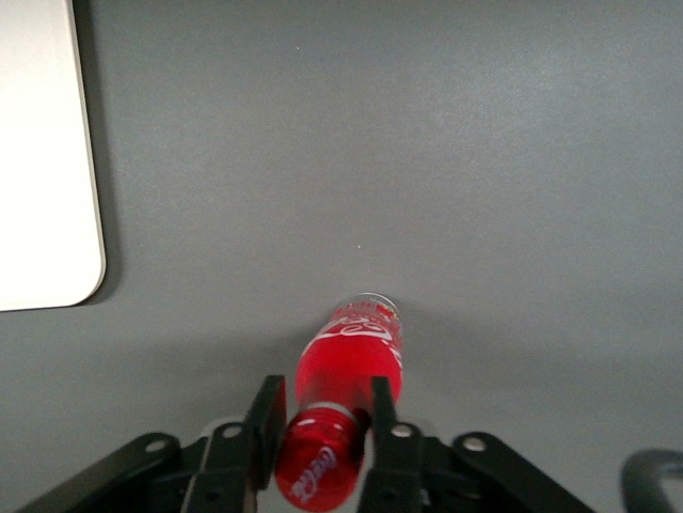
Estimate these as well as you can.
> Tell me the distance from the camera to the coke bottle at 348,410. I need it in cm. Number only.
13.5
> Between the point at 540,112 and the coke bottle at 348,410, how far is it? I need it in cm. Number only.
24.7
> Less than 10 centimetres between the lens and the point at 581,77? (yes/no)
no
> How far off is the point at 315,86 from whoever took this picture? I need it in cm. Number only.
29.0
> What's the distance to the point at 287,364 from the camera position? I need it in cm. Number only.
30.6
